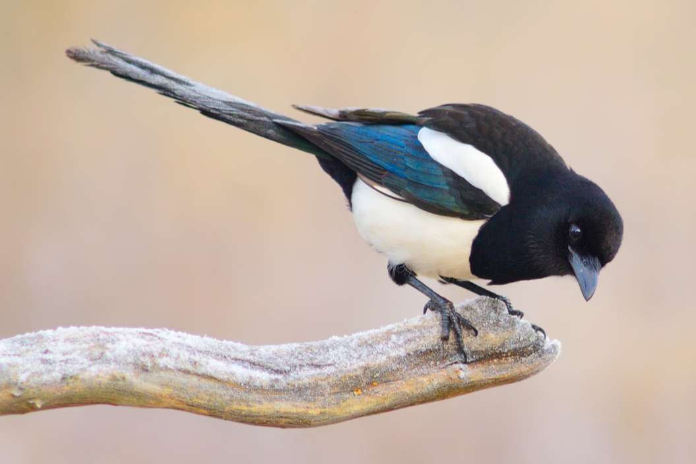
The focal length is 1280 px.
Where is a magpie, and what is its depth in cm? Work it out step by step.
Position in the image: (431, 187)
Endpoints: (71, 49), (609, 259)
Size in the image = sqrt((609 - 71)**2 + (259 - 49)**2) = 578 px
Real size ~ 42.0 cm
Distance from the camera = focal length * real size / size in the image = 1280 * 42.0 / 578 = 93.0 cm
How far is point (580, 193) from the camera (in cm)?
89.9
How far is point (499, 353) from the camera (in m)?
0.909
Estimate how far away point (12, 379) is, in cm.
75.9
